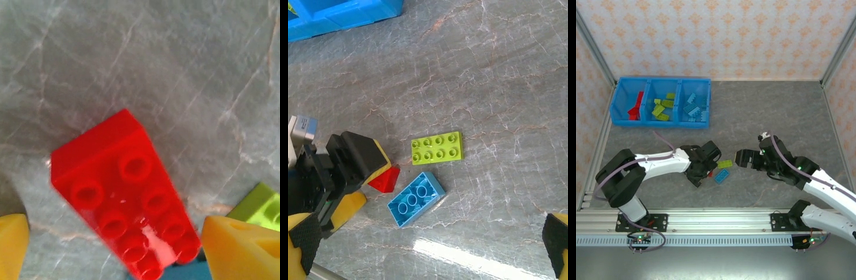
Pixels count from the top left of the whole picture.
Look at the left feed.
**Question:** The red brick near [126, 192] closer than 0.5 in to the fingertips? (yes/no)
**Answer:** No

